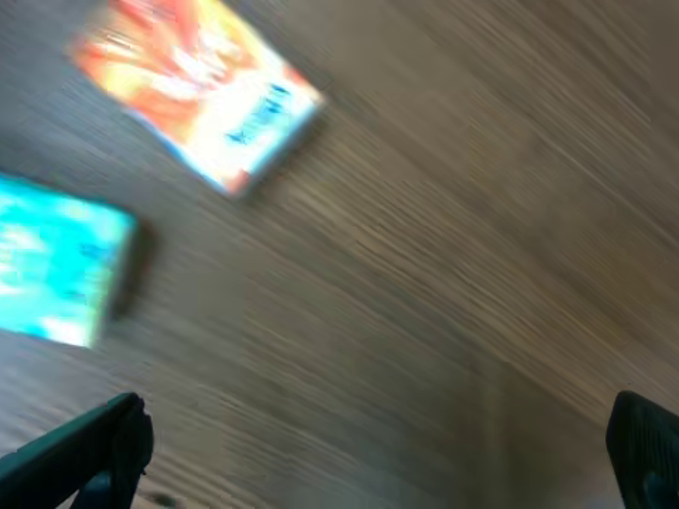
Which way, left or right, is the correct direction to pan the camera to centre the blue box at pixel <19, 269>?
[1] left
[2] right
Answer: [1] left
Would panning the wrist camera slightly left bring the blue box at pixel <19, 269> nearer the image centre?
[1] yes
[2] no
Answer: [1] yes
